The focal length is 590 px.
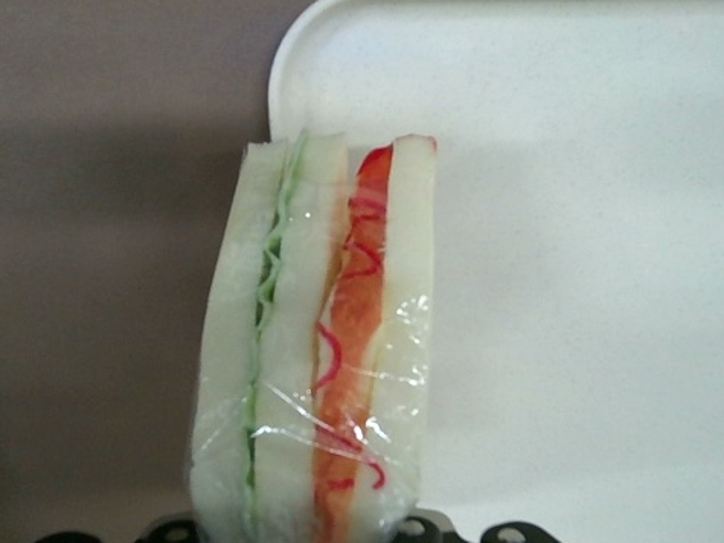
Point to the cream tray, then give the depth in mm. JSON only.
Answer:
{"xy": [622, 223], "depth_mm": 212}

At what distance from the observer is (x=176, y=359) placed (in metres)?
0.23

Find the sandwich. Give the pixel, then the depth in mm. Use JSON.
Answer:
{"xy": [319, 392], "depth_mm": 115}

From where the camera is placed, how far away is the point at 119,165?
212 mm

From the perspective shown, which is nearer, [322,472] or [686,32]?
[322,472]

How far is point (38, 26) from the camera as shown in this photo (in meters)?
0.20

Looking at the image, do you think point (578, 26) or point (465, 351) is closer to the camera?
point (578, 26)

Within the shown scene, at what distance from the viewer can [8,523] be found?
261mm

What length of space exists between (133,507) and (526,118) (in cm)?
22.7

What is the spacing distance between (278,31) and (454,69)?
60mm

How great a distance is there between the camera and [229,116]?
0.21m

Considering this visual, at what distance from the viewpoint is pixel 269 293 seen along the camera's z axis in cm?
12.8

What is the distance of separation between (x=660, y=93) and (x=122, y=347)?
21.8 cm

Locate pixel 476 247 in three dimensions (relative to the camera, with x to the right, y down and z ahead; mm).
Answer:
(42, -8, 215)

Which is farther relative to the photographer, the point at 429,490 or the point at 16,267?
the point at 429,490

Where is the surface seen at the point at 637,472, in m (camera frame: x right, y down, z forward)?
(0.117, 0.085, 0.243)

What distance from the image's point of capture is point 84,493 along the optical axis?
0.838 ft

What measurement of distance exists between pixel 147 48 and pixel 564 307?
173mm

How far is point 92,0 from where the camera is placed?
0.20m
